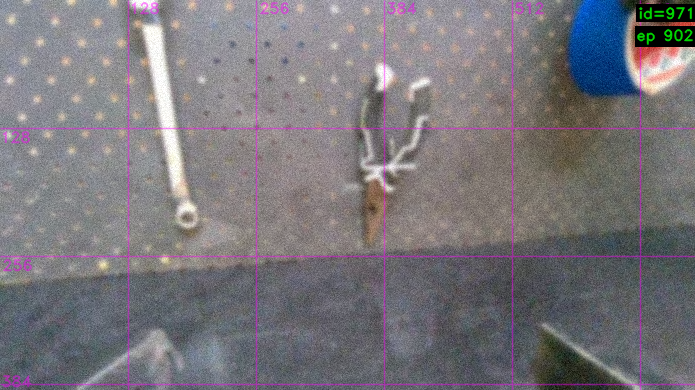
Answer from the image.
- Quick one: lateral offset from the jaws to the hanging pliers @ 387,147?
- 2.4 cm to the right
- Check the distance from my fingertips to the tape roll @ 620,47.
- roughly 32.6 cm
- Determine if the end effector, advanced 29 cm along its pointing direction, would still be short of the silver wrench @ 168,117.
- no
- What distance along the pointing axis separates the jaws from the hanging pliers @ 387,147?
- roughly 26.6 cm
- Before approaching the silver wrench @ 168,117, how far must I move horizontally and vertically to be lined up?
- 14.9 cm to the left, 0.9 cm up
